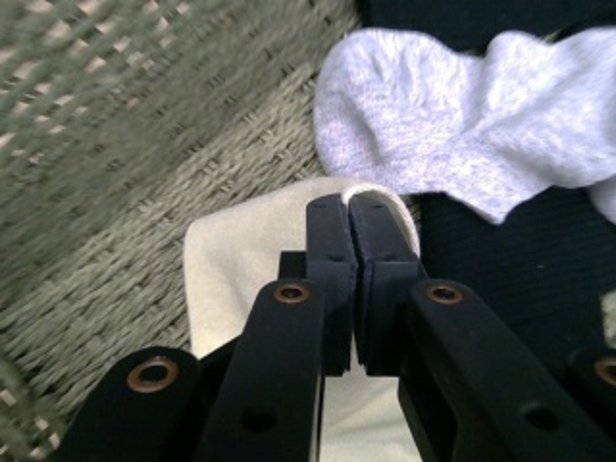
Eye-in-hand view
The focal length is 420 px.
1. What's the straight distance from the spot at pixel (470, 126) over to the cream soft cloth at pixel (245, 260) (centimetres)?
I'd say 9.4 centimetres.
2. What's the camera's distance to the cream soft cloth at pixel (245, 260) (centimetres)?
I'd say 15.3 centimetres.
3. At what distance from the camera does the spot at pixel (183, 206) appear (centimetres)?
Somewhere near 16.9 centimetres.
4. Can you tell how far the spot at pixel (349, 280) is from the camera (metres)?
Around 0.085 metres.
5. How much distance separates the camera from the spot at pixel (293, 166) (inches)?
I'd estimate 6.7 inches.
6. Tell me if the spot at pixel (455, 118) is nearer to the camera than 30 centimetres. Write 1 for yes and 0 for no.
1
